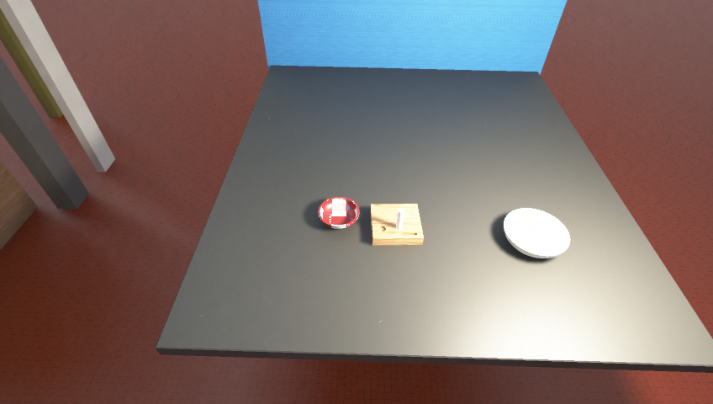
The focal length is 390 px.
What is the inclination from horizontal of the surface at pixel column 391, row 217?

~0°

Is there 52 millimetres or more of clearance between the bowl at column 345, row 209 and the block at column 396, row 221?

no

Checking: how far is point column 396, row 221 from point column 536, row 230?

~326 millimetres

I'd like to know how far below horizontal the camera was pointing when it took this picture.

~45°

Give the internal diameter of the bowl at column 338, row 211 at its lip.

~87 millimetres

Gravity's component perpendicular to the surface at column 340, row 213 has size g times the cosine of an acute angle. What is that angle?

~2°

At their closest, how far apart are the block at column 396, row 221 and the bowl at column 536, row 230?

~178 millimetres

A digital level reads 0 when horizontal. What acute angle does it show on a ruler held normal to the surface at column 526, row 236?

~90°

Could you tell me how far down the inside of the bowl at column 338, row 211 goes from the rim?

~22 millimetres

